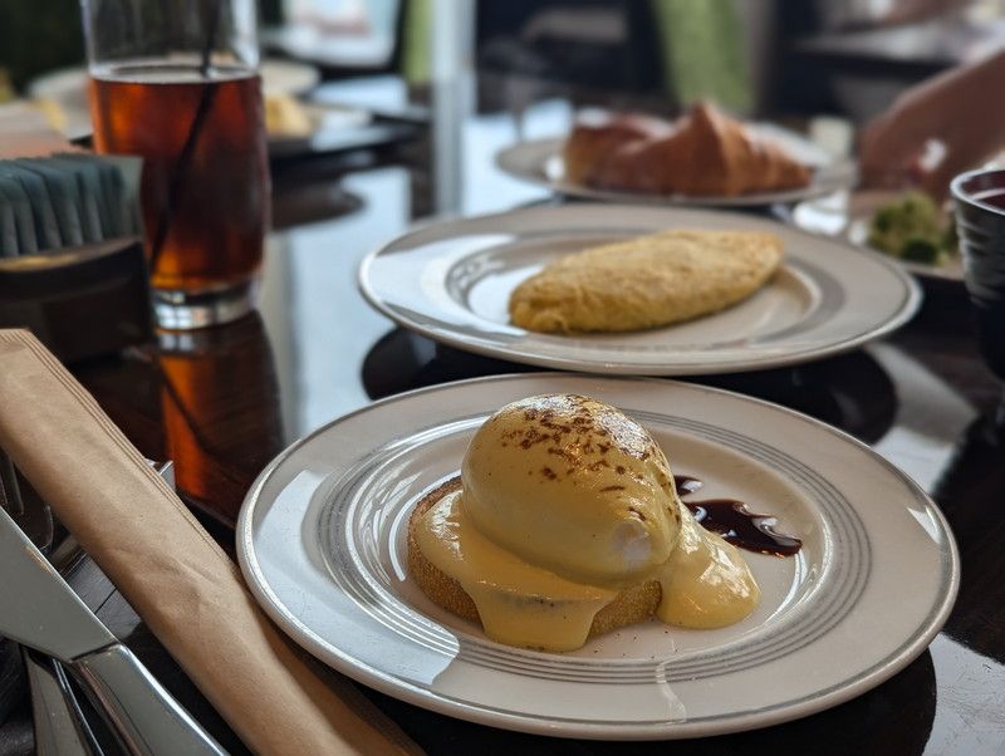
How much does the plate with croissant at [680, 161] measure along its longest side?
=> 21.0 centimeters
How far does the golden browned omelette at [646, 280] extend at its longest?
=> 12.3 centimeters
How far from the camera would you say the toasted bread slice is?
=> 47.5 centimeters
